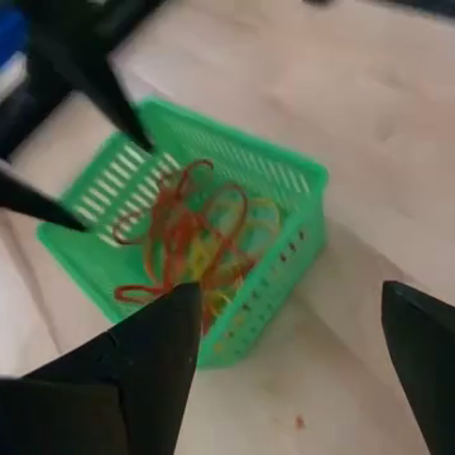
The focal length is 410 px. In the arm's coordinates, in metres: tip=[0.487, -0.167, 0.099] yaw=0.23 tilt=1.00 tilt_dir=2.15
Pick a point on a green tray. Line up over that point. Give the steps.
Green tray: pixel (115, 190)
Going straight down, the gripper lands at: (386, 378)
Offset right in the image: about -0.147 m
Offset up in the image: about 0.129 m
Image right, in the arm's axes = (cos(yaw), sin(yaw)) = (cos(0.23), sin(0.23)) = (0.974, 0.228)
Image up, in the arm's axes = (-sin(yaw), cos(yaw)) = (-0.228, 0.974)
Move = offset right * image right + offset up * image up = -0.147 * (0.974, 0.228) + 0.129 * (-0.228, 0.974) = (-0.173, 0.092) m
Goal = tip + move = (0.487, -0.167) + (-0.173, 0.092) = (0.314, -0.075) m
Length of the move = sqrt((-0.173)^2 + 0.092^2) = 0.196 m
Lined up before moving (within 0.02 m)? 0.196 >= 0.02, so no
